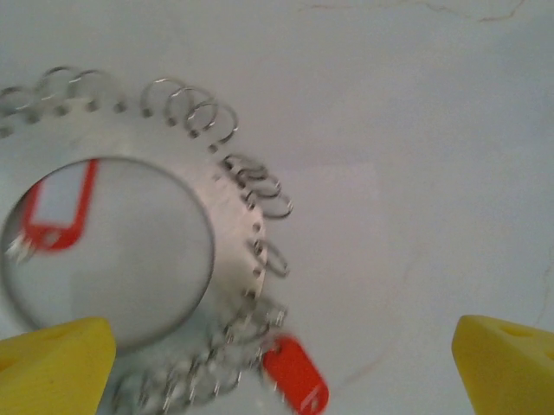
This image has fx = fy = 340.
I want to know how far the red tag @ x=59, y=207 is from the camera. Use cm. roughly 14.5 cm
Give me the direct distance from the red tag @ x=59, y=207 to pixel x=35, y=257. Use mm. roughly 22 mm
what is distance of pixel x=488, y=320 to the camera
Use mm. roughly 82 mm
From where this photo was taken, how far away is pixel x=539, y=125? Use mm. roughly 256 mm
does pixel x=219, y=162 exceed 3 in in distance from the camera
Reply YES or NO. YES
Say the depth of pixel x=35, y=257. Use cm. roughly 14.0 cm
